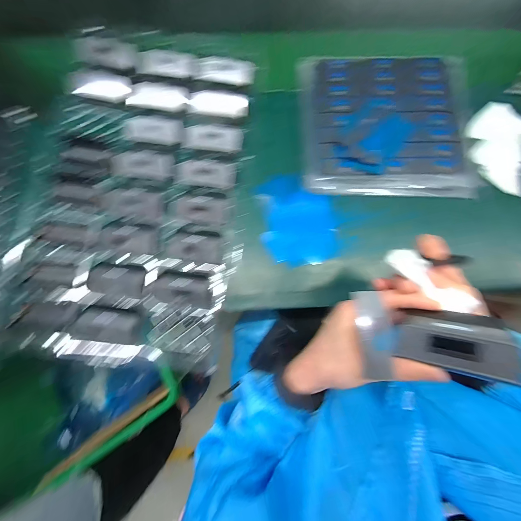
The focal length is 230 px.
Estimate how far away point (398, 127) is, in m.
0.343
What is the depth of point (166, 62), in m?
0.354
